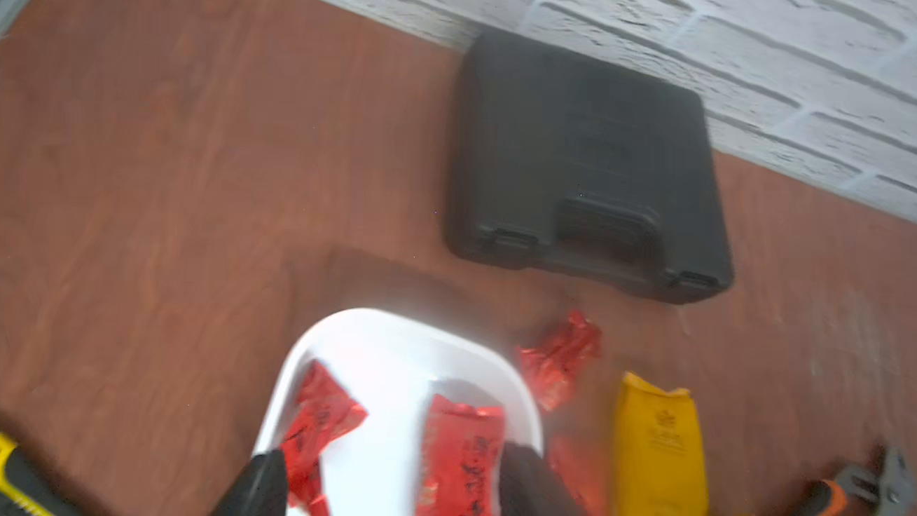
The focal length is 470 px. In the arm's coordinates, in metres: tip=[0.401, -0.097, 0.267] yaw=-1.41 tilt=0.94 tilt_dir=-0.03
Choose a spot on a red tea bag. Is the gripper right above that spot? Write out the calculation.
Red tea bag: at (331, 414)
Spot straight below the gripper: (312, 442)
Gap right in the picture: about 0.011 m
Gap up in the picture: about 0.014 m
Picture right, in the arm's axes = (cos(yaw), sin(yaw)) = (cos(-1.41), sin(-1.41)) = (0.160, -0.987)
Picture up, in the arm's axes = (-sin(yaw), cos(yaw)) = (0.987, 0.160)
Move = gap right * picture right + gap up * picture up = 0.011 * (0.160, -0.987) + 0.014 * (0.987, 0.160) = (0.016, -0.009) m
Target = tip + move = (0.401, -0.097) + (0.016, -0.009) = (0.417, -0.106) m
Length of the move = sqrt(0.016^2 + (-0.009)^2) = 0.018 m
Lined up (within 0.02 m)? 0.018 < 0.02, so yes
